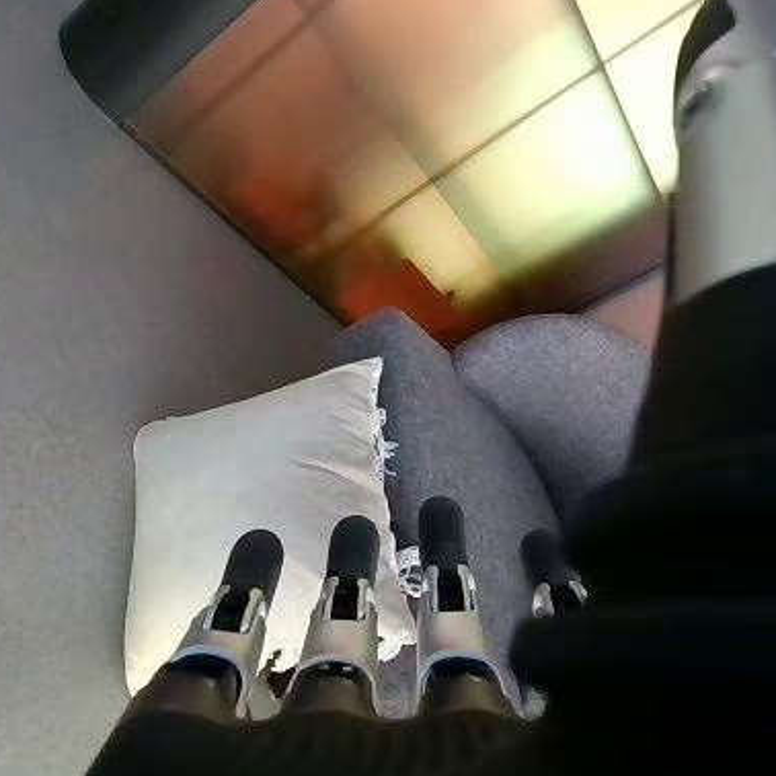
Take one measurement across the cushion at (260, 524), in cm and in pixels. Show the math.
Physical size ≈ 34.8 cm
Endpoints: (136, 540), (387, 509)
Size in the image = √((387 − 136)² + (540 − 509)²) = 253 px
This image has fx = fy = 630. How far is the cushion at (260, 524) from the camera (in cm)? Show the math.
Depth = focal length × physical size / size in the image = 630 × 34.8 / 253 = 86.7 cm
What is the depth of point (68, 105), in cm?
122.2
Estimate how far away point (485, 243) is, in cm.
168.5
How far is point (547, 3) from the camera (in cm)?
125.8
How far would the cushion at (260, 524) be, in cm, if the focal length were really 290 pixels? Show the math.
Depth = focal length × physical size / size in the image = 290 × 34.8 / 253 = 39.9 cm
